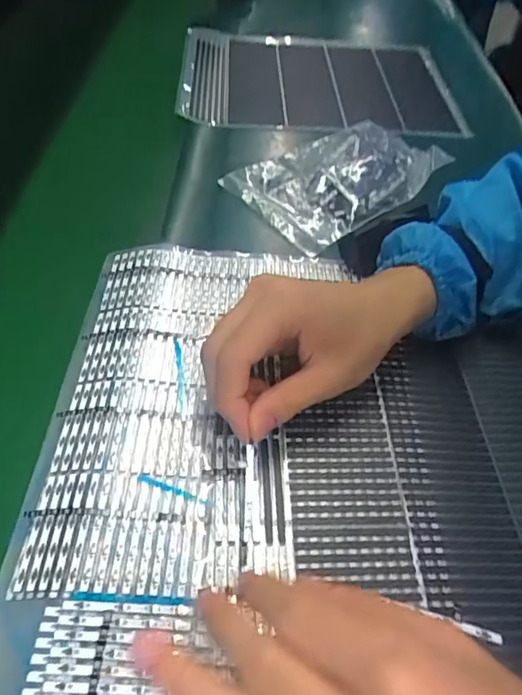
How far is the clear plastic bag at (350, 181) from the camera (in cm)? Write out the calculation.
Endpoints: (219, 183), (453, 159)
Actual size ≈ 21.6 cm
Size in the image = √((453 − 219)² + (183 − 159)²) = 235 px
Focal length ≈ 550 px
Depth = focal length × actual size / size in the image = 550 × 21.6 / 235 = 50.6 cm
